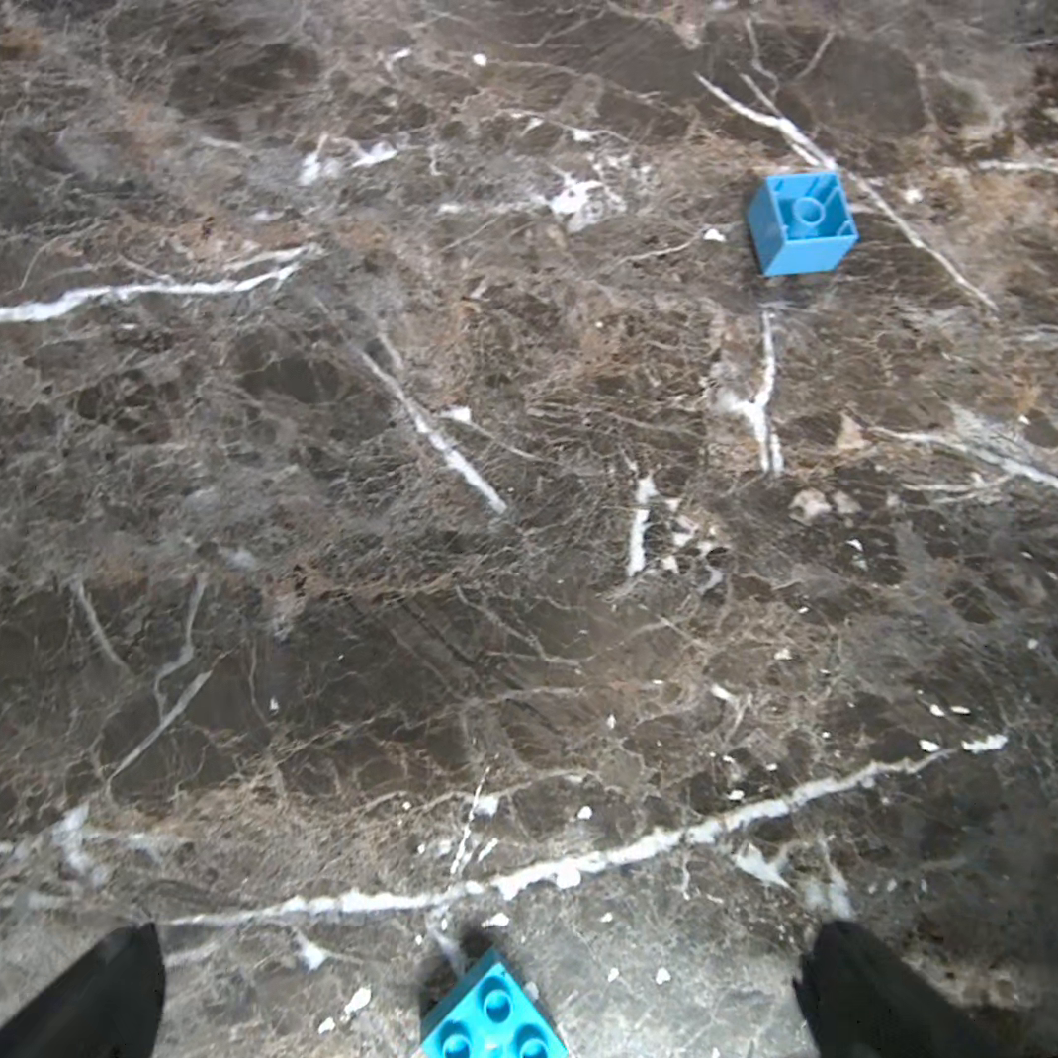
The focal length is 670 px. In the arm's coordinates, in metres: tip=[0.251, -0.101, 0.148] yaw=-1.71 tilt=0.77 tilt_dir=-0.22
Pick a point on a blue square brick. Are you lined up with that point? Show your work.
Blue square brick: pixel (492, 1048)
Going straight down, the gripper lands at: (439, 860)
Offset right in the image ≈ 0.016 m
Offset up in the image ≈ -0.046 m
Image right, in the arm's axes = (cos(yaw), sin(yaw)) = (cos(-1.71), sin(-1.71)) = (-0.139, -0.990)
Image up, in the arm's axes = (-sin(yaw), cos(yaw)) = (0.990, -0.139)
Move = offset right · image right + offset up · image up = 0.016 · (-0.139, -0.990) + (-0.046) · (0.990, -0.139) = (-0.048, -0.009) m
New position = tip + move = (0.251, -0.101) + (-0.048, -0.009) = (0.203, -0.110) m
Length of the move = √((-0.048)² + (-0.009)²) = 0.049 m
Lined up (within 0.02 m)? 0.049 ≥ 0.02, so no
